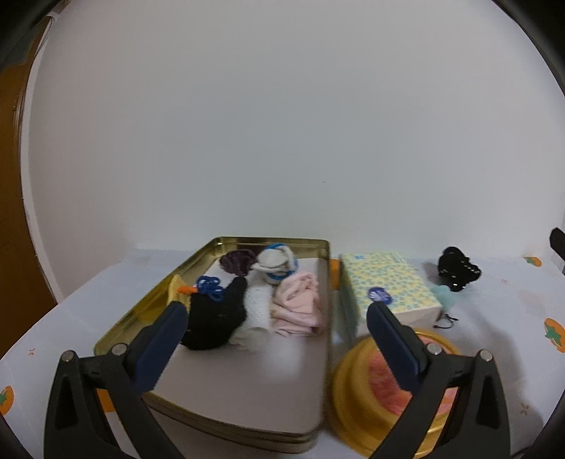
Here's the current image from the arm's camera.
Between the purple scrunchie and the yellow patterned tissue pack, the one that lies farther from the camera is the purple scrunchie.
Measured in 3D, the distance from the yellow patterned tissue pack at (x=367, y=276) to the purple scrunchie at (x=236, y=262) is 18 cm.
The span of the pink cloth at (x=295, y=309) from edge to edge is 5 cm.
The gold tin tray at (x=152, y=305) is at a depth of 21 cm.
